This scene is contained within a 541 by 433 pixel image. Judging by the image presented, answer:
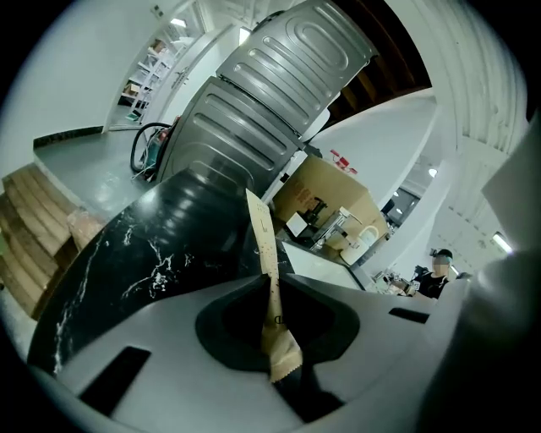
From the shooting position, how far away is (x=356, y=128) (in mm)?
1408

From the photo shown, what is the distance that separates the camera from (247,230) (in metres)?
0.25

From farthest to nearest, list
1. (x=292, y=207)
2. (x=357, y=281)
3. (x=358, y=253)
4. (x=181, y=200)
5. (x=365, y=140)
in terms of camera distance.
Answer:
(x=365, y=140)
(x=292, y=207)
(x=358, y=253)
(x=357, y=281)
(x=181, y=200)

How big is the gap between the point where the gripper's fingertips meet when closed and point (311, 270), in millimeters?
280

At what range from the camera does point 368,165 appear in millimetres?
1081

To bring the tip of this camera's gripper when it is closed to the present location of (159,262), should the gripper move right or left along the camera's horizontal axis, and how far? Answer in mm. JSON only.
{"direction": "left", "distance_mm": 124}

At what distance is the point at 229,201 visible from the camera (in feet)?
0.96

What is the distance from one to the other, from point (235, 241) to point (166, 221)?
0.11 m

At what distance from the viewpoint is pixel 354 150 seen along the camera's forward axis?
51.65 inches

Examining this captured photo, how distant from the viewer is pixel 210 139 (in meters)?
0.48

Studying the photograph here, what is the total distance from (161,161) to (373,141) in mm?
1891

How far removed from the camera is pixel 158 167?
491 mm

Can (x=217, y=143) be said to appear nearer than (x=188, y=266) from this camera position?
No

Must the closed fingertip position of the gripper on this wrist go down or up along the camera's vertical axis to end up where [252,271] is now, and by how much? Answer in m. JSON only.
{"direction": "down", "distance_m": 0.034}

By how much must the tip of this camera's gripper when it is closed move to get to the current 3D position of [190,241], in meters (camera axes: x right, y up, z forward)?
(-0.115, 0.016, 0.040)

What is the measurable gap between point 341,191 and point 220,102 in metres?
0.66

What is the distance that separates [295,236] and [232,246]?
0.23m

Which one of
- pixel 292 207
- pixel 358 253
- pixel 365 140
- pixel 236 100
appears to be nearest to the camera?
pixel 236 100

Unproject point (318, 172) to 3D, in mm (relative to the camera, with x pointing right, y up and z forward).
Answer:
(277, 240, 716)

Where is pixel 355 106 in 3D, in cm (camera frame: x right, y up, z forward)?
(112.1, 143.6, 121.9)

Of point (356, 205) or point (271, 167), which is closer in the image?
point (356, 205)

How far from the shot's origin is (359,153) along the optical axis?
1.24 metres

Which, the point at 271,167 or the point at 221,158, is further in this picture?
the point at 271,167

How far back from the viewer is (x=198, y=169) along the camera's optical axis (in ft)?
1.75

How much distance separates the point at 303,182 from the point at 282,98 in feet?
1.59

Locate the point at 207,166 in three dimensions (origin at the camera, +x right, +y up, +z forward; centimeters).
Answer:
(-29.7, 21.9, 53.6)

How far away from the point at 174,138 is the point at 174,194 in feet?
1.52
